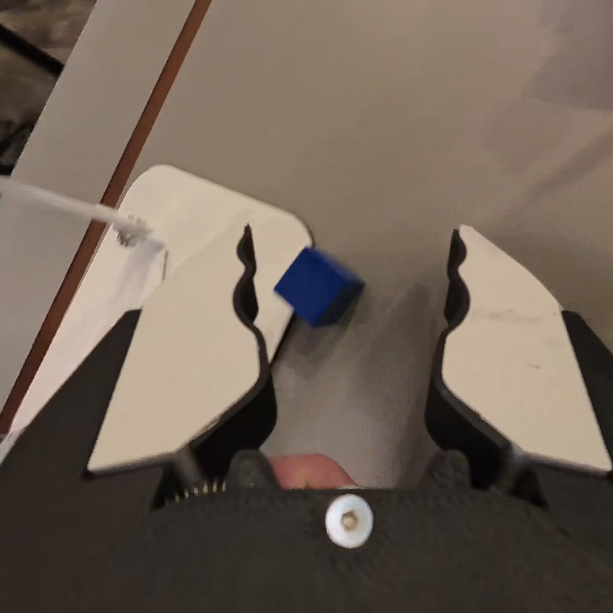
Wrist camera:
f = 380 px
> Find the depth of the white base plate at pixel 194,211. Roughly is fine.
About 24 cm.
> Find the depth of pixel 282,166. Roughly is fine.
About 21 cm.
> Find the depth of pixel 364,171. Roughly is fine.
About 18 cm.
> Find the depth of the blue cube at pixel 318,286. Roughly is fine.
About 16 cm.
